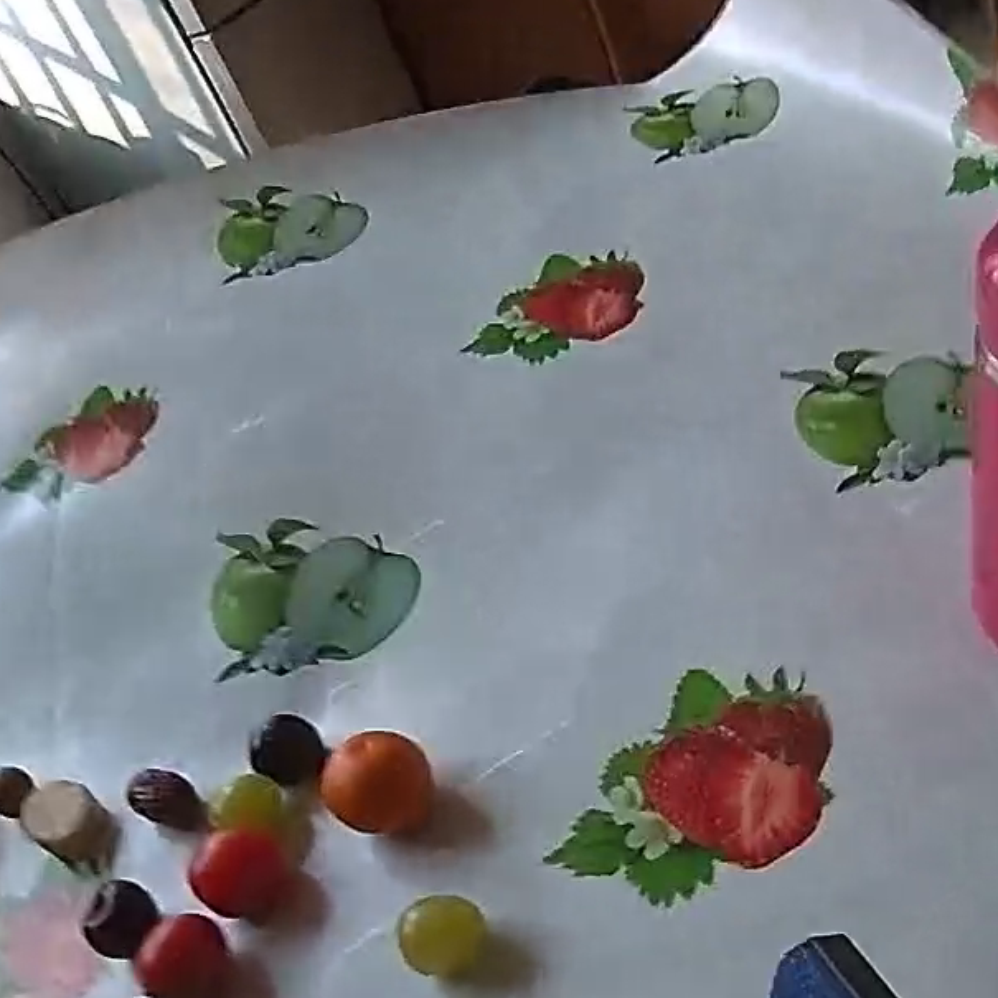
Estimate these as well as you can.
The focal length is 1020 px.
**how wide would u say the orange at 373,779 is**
3.7 centimetres.

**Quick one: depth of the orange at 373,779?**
32.7 centimetres.

